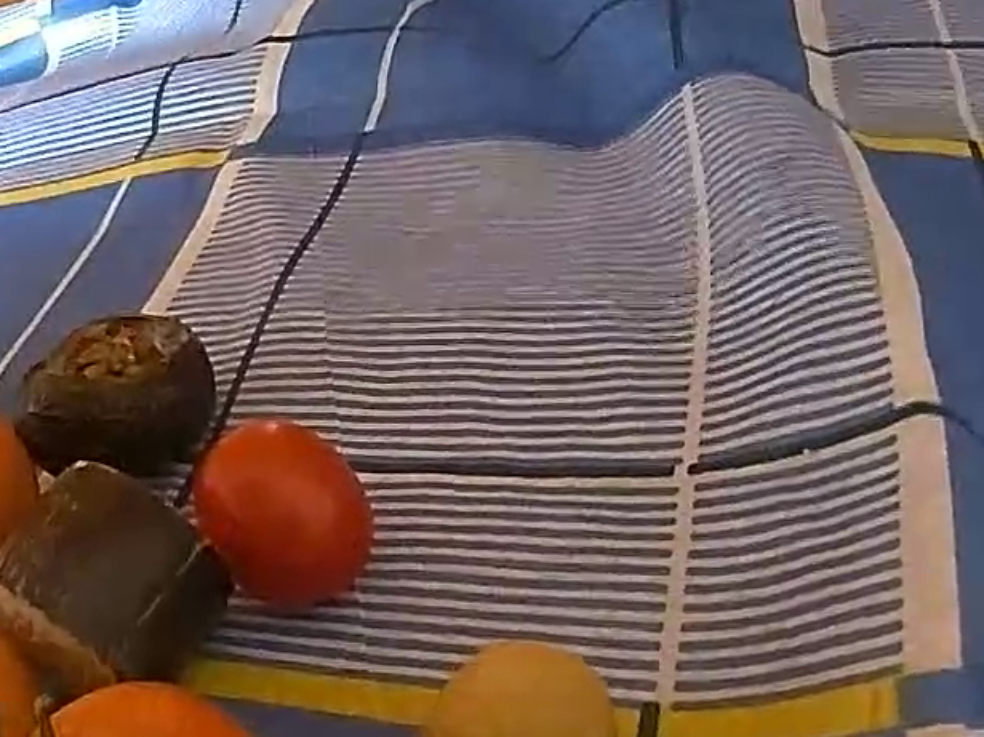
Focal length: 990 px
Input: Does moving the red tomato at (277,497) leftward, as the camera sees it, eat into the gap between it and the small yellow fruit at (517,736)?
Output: No.
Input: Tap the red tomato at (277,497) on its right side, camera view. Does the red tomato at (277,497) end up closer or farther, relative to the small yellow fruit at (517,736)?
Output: Farther.
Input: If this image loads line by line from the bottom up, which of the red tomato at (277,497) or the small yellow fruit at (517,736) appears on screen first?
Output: The small yellow fruit.
